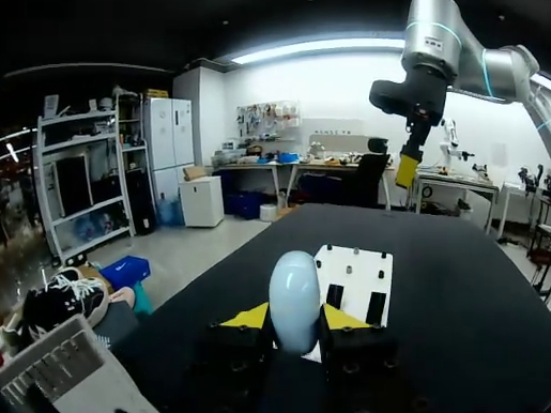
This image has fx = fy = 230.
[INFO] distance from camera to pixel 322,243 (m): 0.53
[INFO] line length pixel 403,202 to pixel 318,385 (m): 3.18
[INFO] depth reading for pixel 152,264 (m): 1.95
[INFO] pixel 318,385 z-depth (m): 0.18
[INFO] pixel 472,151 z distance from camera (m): 2.12
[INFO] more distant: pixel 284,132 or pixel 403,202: pixel 284,132
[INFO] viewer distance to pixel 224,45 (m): 2.90
